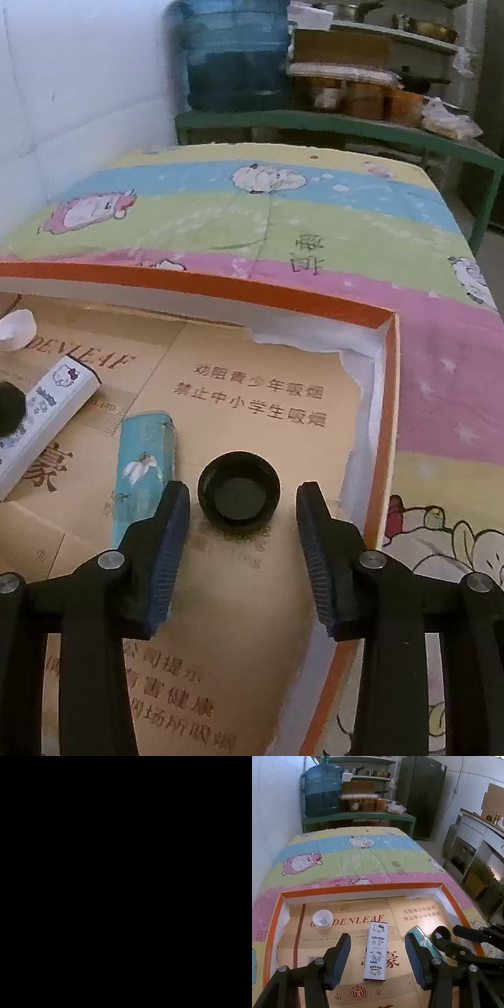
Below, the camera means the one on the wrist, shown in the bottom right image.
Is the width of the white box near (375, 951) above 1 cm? Yes
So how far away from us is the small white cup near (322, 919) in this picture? Approx. 17.3 cm
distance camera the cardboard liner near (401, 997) Approx. 12.5 cm
